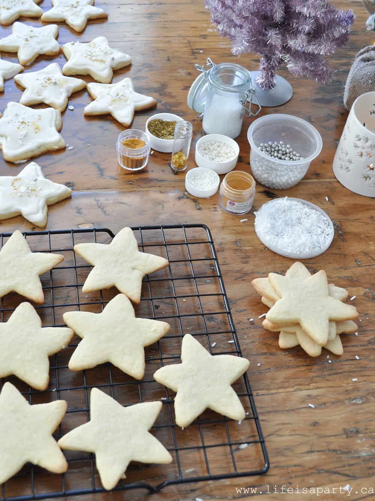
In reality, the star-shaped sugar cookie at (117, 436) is eight centimetres wide.
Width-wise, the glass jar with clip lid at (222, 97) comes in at eight centimetres.
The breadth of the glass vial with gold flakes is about two centimetres.
